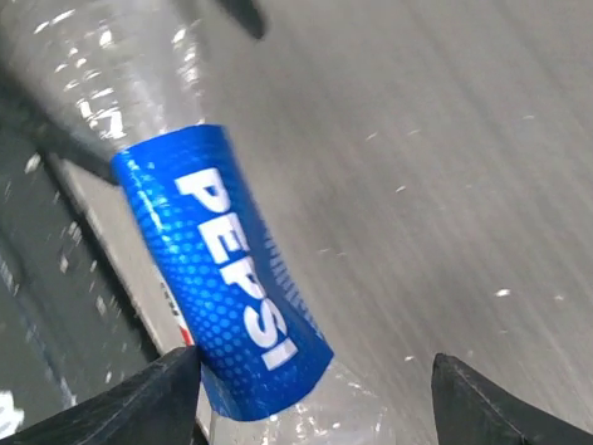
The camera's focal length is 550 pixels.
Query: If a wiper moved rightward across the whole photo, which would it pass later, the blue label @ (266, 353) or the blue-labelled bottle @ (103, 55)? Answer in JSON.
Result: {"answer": "the blue label"}
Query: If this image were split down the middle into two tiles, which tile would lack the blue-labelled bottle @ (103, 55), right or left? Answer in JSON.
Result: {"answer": "right"}
